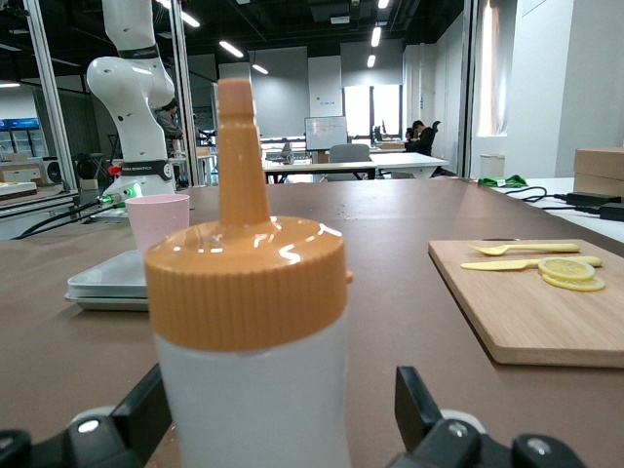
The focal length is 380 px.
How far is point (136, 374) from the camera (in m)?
0.316
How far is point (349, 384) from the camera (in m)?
0.292
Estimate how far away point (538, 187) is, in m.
1.147
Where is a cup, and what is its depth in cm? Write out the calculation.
Position in the image: (157, 214)
Endpoints: (132, 228), (188, 214)
Size in pixels = √((188 - 132)² + (228 - 214)²) = 58 px
Actual size ≈ 6.6 cm
Depth = focal length · actual size / size in pixels = 380 · 6.6 / 58 = 43.2 cm
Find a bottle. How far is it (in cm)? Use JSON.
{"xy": [248, 287], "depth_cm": 7.9}
